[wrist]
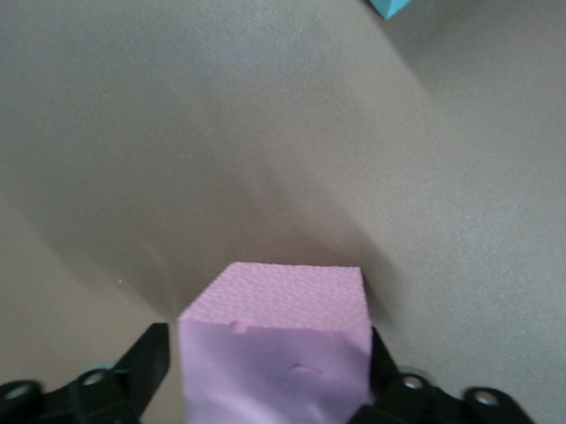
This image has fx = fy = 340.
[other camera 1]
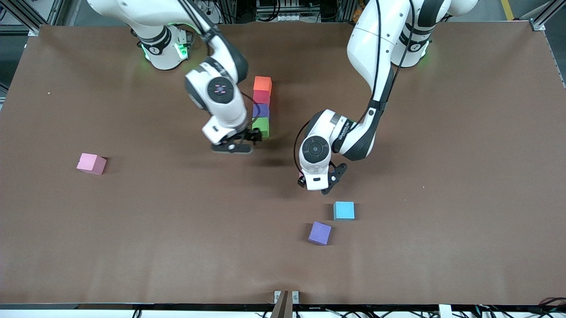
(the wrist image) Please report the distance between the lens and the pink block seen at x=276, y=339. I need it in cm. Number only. 10.0
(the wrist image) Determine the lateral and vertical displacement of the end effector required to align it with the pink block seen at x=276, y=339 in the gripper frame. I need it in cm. right by 0.8 and up by 3.2
